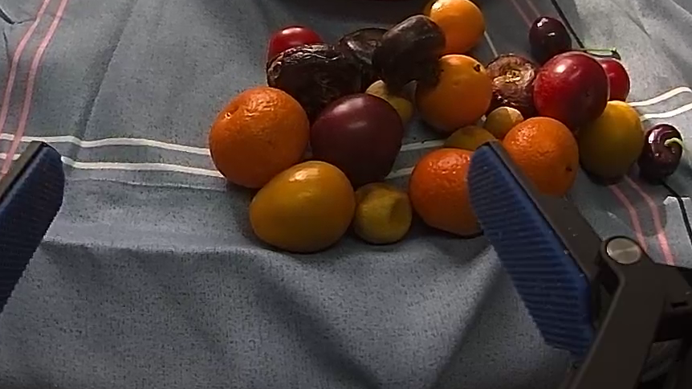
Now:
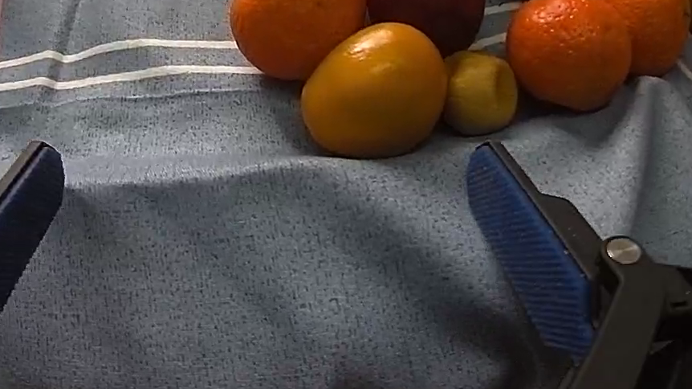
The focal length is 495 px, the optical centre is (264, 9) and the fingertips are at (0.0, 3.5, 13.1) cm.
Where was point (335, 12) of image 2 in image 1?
[281, 149]
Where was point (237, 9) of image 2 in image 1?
[214, 135]
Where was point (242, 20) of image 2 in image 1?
[216, 144]
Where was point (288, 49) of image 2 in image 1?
[245, 170]
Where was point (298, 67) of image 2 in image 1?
[251, 182]
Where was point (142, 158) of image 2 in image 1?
[135, 229]
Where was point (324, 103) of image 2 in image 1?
[263, 213]
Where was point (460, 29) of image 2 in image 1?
[376, 167]
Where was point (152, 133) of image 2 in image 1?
[144, 211]
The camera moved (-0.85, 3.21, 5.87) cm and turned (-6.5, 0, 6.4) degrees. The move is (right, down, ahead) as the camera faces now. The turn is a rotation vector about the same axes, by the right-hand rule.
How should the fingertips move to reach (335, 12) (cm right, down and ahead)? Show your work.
Match in image 1: (281, 149)
Lens distortion: too large to triangulate
Depth ~ 14.2 cm
Right of the camera = (x - centre x) * depth / focal length = (335 - 264) * 14.2 / 495 = 2.0 cm
Down from the camera = (y - centre y) * depth / focal length = (12 - 9) * 14.2 / 495 = 0.1 cm
Offset = (right, down, depth) - fingertips = (2.0, 0.1, 14.2) - (0.0, 3.5, 13.1) = (2.0, -3.4, 1.1) cm
If I closed now, would that point be between the fingertips? no
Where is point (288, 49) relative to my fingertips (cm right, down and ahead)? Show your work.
Match in image 1: (245, 170)
Lens distortion: too large to triangulate
Depth ~ 14.4 cm
Right of the camera = (x - centre x) * depth / focal length = (288 - 264) * 14.4 / 495 = 0.7 cm
Down from the camera = (y - centre y) * depth / focal length = (49 - 9) * 14.4 / 495 = 1.2 cm
Offset = (right, down, depth) - fingertips = (0.7, 1.2, 14.4) - (0.0, 3.5, 13.1) = (0.7, -2.3, 1.3) cm
If I closed now, would that point be between the fingertips? no
